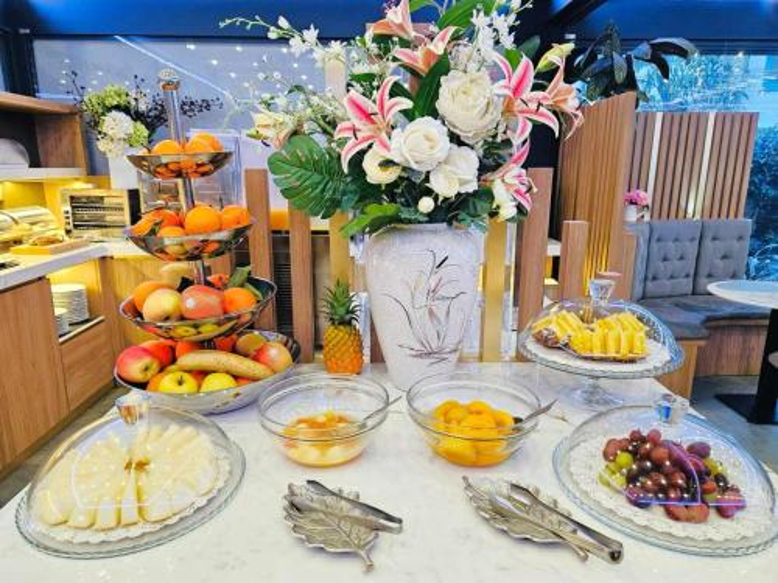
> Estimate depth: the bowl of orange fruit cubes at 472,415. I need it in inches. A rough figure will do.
Around 43 in.
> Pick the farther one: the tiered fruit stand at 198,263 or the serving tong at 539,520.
The tiered fruit stand.
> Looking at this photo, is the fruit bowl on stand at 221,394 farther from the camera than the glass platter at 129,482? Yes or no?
Yes.
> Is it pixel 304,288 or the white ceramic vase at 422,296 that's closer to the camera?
The white ceramic vase at 422,296.
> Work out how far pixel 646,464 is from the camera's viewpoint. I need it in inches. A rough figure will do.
Around 39 in.
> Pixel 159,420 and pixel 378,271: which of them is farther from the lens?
Pixel 378,271.
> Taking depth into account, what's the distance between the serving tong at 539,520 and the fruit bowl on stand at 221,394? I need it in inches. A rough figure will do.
Around 24 in.
